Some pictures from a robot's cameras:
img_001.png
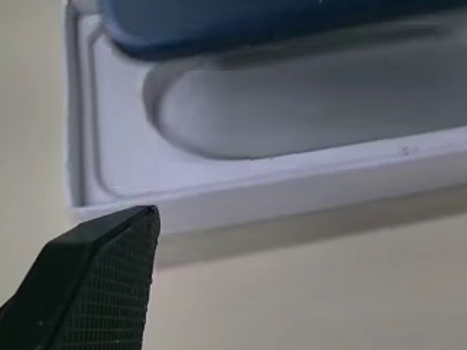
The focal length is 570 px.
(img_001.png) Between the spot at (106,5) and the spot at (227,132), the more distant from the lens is the spot at (227,132).
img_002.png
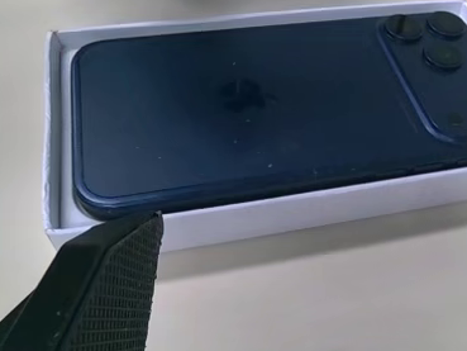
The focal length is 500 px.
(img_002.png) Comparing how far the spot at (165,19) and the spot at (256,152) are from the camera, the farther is the spot at (165,19).
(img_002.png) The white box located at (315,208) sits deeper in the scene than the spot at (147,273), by seven centimetres.
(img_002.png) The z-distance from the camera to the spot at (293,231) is seventeen centimetres.
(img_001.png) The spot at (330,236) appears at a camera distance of seventeen centimetres.
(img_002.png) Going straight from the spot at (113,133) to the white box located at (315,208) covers seven centimetres.
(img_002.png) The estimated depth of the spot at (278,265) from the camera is sixteen centimetres.
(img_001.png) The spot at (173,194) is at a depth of seventeen centimetres.
